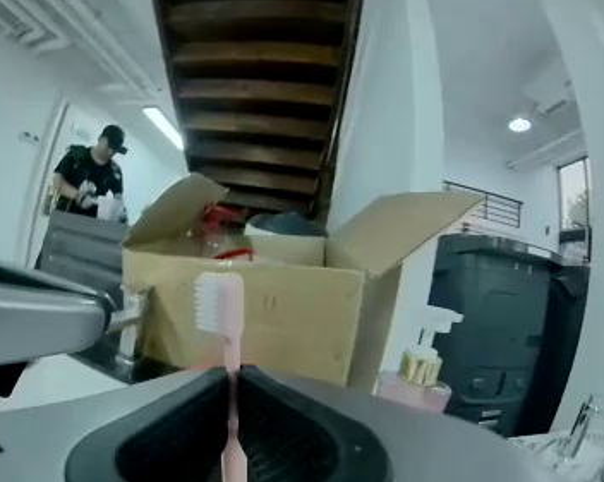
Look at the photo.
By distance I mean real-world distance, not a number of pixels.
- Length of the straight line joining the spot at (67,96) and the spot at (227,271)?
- Estimated: 284.4 cm.
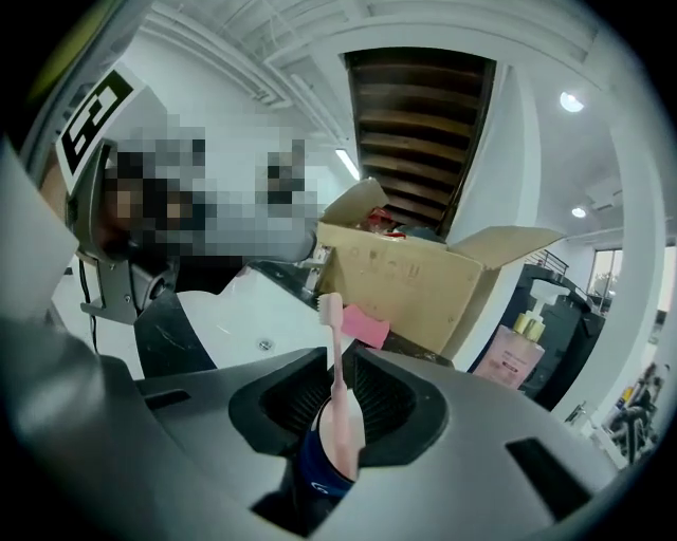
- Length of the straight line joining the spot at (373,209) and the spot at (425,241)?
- Estimated: 35.0 cm.
